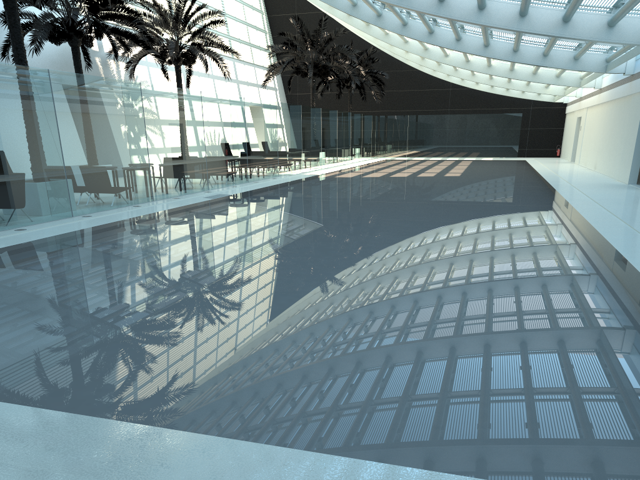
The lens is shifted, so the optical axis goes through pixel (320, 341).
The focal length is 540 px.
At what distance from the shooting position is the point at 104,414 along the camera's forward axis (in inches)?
127

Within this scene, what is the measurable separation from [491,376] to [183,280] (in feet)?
12.5

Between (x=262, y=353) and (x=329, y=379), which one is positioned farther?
(x=262, y=353)

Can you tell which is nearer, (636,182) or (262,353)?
(262,353)

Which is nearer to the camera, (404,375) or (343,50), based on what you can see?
(404,375)

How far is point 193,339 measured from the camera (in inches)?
173

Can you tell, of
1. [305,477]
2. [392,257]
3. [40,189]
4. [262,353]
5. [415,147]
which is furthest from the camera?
[415,147]

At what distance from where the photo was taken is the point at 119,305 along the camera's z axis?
5.29 metres

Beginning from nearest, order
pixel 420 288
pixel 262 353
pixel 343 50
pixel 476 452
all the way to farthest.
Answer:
pixel 476 452 < pixel 262 353 < pixel 420 288 < pixel 343 50

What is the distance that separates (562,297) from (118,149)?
1014cm

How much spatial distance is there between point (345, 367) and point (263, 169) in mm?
17037

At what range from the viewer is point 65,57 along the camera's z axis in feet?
62.7

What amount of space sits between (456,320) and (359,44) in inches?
1464

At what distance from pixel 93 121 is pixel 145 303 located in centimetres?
764

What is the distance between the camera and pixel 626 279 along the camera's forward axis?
6.07 metres

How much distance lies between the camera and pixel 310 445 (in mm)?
2886

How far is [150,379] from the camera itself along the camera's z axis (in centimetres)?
369

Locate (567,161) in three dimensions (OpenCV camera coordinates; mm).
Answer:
(13724, -9985, 30253)

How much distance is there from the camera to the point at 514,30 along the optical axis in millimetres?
12801

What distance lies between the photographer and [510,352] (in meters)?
4.08

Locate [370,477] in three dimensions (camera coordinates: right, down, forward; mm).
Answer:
(240, 648, 2599)

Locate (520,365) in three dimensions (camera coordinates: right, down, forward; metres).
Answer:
(1.42, 0.17, 3.86)

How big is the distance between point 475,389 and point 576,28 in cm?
1249
